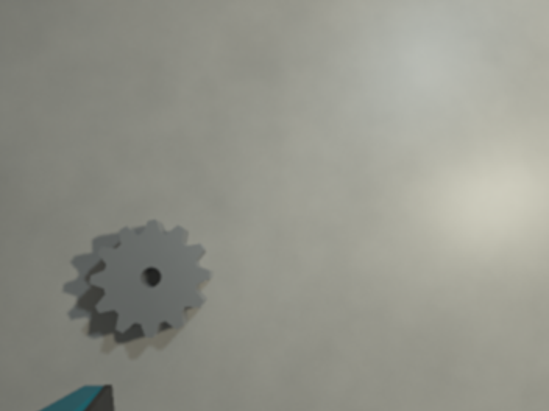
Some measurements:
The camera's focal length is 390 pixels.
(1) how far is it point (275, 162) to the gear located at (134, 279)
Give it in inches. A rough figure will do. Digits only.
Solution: 3
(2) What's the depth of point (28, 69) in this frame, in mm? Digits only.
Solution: 201
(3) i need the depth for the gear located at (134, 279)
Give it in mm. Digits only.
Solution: 174
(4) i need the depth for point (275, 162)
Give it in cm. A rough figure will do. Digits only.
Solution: 20
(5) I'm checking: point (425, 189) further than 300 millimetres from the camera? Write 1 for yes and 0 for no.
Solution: 0
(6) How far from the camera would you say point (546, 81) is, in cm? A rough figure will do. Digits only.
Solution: 22
